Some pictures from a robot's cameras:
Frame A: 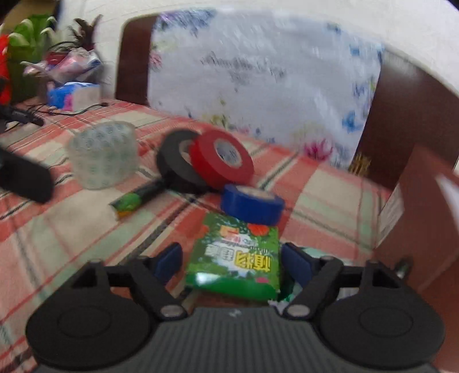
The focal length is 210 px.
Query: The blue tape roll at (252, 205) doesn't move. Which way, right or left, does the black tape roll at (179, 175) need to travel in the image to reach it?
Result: Right
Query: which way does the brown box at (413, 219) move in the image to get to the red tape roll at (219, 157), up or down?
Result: Up
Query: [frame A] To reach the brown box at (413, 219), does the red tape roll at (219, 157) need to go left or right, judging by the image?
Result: Right
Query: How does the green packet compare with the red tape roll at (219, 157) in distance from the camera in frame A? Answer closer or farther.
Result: Closer
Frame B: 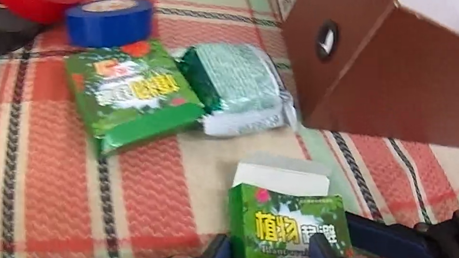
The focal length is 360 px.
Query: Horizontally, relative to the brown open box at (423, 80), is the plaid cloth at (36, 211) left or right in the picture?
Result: Left
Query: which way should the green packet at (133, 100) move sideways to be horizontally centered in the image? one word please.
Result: Right
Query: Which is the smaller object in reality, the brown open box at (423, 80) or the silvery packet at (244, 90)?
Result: The silvery packet
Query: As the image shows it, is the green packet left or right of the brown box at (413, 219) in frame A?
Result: Left
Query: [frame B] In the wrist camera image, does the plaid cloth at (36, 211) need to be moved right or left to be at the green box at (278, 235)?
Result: Right
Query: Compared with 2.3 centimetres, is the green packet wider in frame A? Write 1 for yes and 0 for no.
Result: 1
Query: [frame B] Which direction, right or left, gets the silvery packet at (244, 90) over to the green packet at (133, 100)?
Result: Left
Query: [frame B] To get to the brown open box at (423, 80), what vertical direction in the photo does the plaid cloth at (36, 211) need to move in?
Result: Up
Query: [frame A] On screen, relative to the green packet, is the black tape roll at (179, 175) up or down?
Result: Up
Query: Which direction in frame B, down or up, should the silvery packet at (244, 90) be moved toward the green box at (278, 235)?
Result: Down
